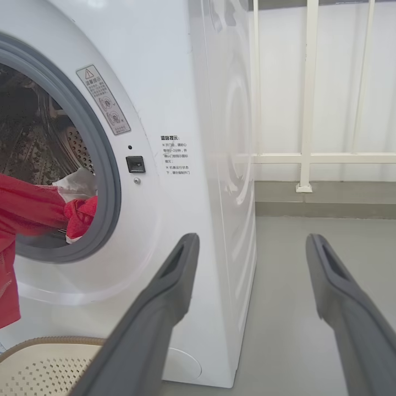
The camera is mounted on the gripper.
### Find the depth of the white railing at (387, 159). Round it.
84 centimetres

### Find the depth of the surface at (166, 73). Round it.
27 centimetres

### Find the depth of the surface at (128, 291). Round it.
42 centimetres

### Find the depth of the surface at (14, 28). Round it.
31 centimetres

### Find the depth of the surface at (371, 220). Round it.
87 centimetres

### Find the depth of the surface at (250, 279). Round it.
62 centimetres

